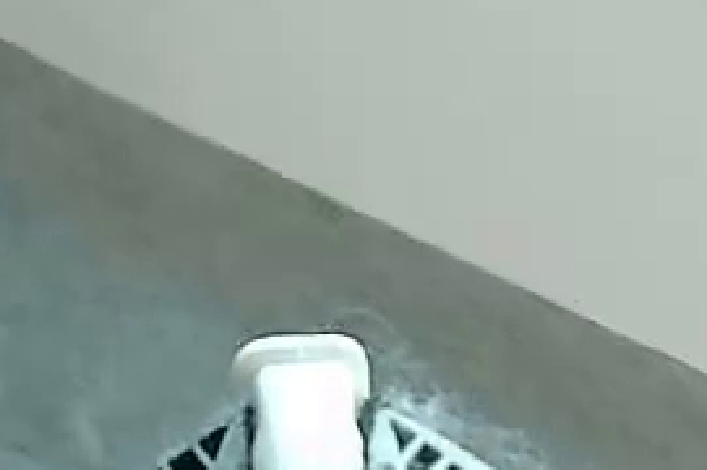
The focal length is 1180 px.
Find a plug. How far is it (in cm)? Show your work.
Pixel: (301, 398)
Endpoints: (252, 469), (365, 468)
Size in pixels = √((365 - 252)² + (469 - 468)²) = 113 px
Physical size ≈ 1.2 cm
Distance = focal length · physical size / size in pixels = 1180 · 1.2 / 113 = 12.5 cm
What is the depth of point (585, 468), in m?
0.437
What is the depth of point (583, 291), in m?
0.517
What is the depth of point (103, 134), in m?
0.477
